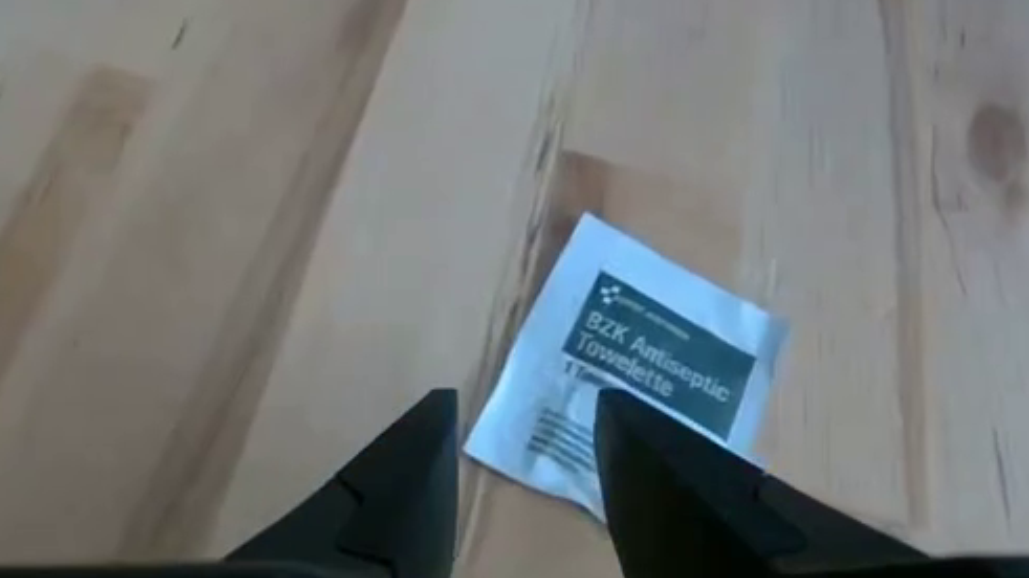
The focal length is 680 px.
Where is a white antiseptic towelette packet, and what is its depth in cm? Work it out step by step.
Pixel: (640, 365)
Endpoints: (520, 331), (750, 446)
Span in pixels = √((750 - 520)² + (446 - 331)²) = 257 px
Real span ≈ 4.9 cm
Distance from the camera = focal length · real span / span in pixels = 680 · 4.9 / 257 = 13.0 cm
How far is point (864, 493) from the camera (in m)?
0.129
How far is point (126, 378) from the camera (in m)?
0.121
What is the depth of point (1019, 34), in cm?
18.6
